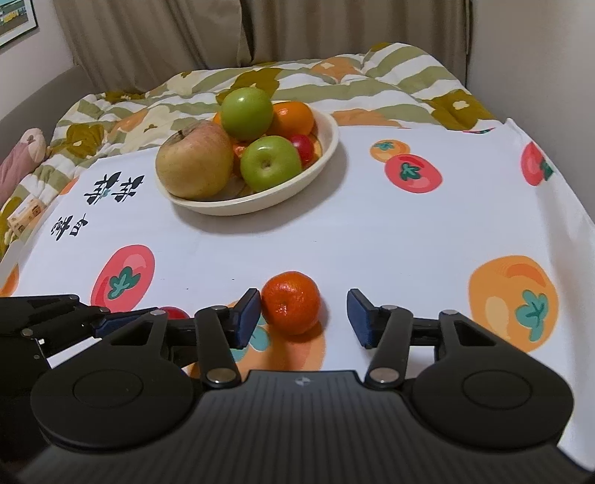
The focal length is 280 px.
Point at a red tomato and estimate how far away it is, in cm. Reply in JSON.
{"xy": [412, 174], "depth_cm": 25.9}
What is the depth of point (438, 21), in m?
0.902
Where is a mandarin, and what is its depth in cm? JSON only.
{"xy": [290, 298], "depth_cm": 15.4}
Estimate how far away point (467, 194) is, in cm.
23.1
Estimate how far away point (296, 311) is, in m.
0.152
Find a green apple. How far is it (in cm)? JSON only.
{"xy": [269, 162], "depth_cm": 22.2}
